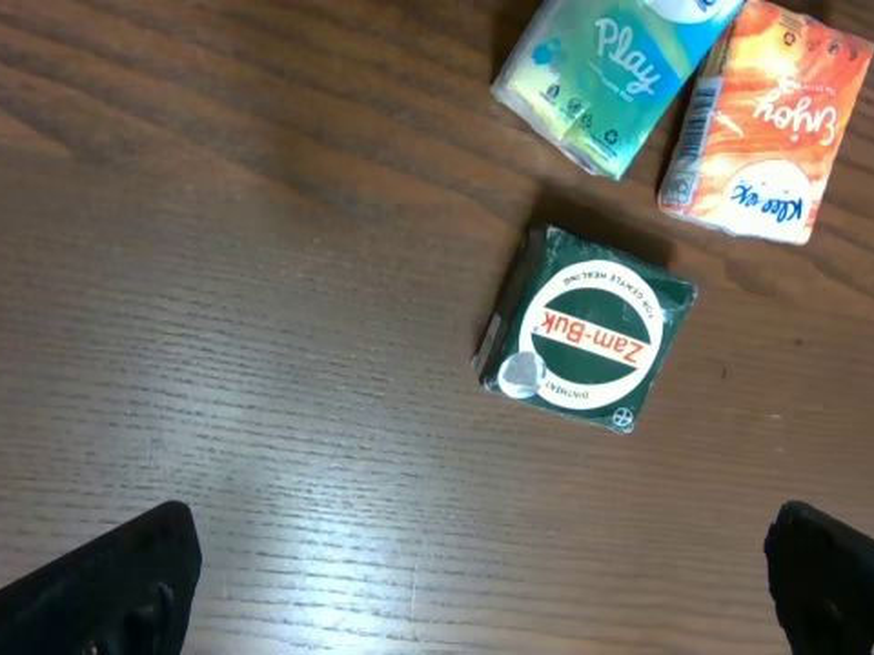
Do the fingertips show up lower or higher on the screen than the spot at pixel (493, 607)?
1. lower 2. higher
2. higher
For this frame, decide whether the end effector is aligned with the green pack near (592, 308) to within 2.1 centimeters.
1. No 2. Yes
1. No
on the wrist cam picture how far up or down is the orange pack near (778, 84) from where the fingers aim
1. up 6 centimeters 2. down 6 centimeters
1. up 6 centimeters
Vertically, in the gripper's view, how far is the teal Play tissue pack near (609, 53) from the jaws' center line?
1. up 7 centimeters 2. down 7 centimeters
1. up 7 centimeters
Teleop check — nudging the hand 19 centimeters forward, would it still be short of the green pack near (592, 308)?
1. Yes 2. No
2. No
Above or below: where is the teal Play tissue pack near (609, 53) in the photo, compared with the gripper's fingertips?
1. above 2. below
1. above
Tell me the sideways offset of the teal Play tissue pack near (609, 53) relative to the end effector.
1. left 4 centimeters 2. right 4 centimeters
2. right 4 centimeters
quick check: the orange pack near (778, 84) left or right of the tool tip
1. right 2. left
1. right
